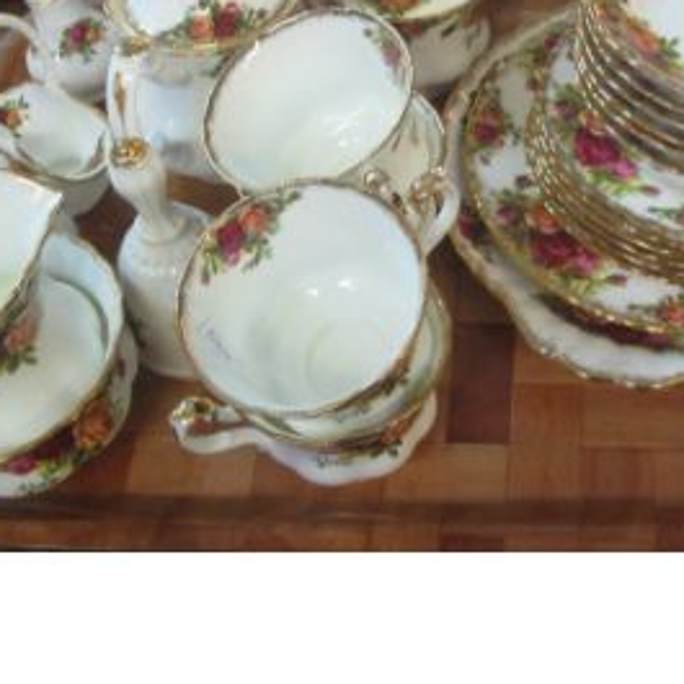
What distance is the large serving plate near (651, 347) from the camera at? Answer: It's about 71.1 centimetres away.
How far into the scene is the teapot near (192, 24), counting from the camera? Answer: It's about 74.1 centimetres away.
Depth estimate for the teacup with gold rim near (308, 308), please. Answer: Close to 70.6 centimetres.
